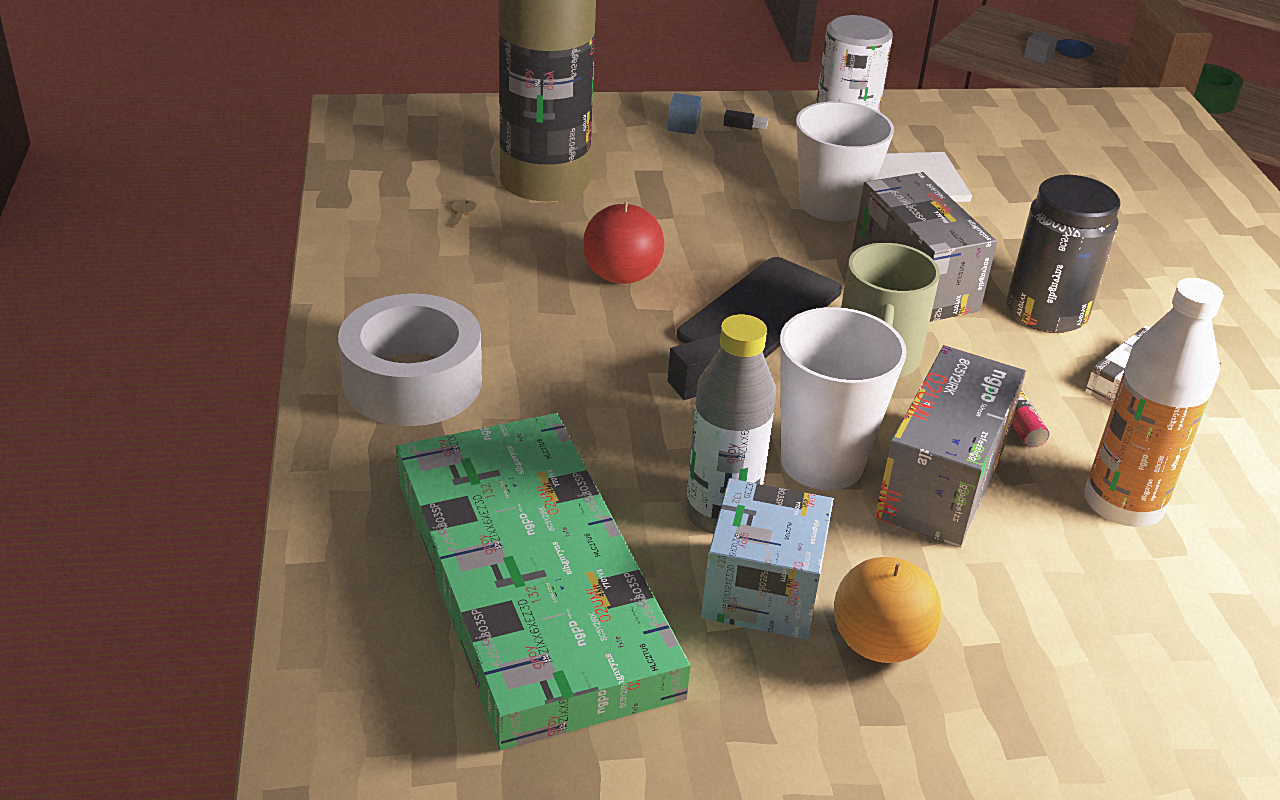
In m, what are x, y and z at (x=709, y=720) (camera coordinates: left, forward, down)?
(-0.044, 0.897, 0.201)

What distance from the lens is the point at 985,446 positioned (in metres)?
1.002

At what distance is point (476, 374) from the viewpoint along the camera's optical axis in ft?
3.677

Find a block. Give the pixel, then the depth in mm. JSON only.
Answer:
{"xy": [684, 113], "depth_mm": 1480}

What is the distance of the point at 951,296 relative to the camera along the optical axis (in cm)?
123.9

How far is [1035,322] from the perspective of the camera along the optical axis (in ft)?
4.062

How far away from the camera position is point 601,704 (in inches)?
34.57

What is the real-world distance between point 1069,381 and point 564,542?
48.2 centimetres

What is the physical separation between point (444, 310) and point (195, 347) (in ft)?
4.481

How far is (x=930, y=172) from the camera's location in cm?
144.2

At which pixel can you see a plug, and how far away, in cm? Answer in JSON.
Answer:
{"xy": [744, 120], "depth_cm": 150.1}

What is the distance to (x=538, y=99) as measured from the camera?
1305 millimetres

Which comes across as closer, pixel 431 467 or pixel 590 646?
pixel 590 646

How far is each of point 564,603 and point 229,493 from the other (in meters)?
1.311

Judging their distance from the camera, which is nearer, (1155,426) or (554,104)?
(1155,426)

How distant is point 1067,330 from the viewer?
123.8 cm

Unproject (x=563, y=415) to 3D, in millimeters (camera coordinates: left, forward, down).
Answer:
(60, 1123, 12)

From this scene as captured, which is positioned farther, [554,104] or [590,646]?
[554,104]

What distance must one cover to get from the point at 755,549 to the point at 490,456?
216 millimetres
